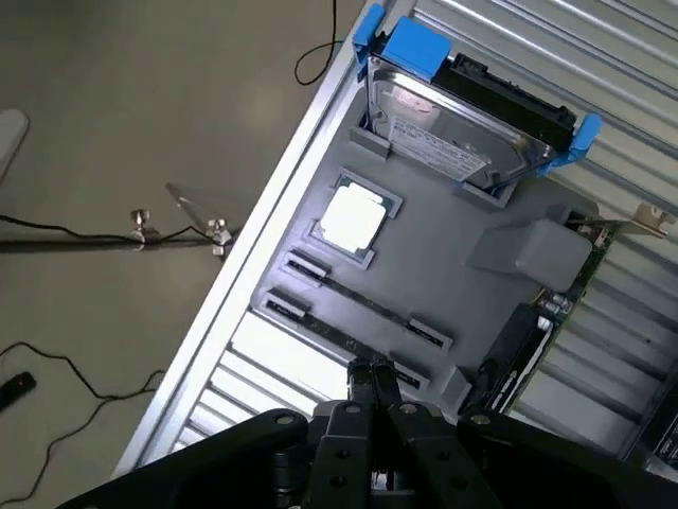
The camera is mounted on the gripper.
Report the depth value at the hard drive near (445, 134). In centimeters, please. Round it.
~23 centimeters
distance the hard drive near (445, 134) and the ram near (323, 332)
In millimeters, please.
~174 millimeters
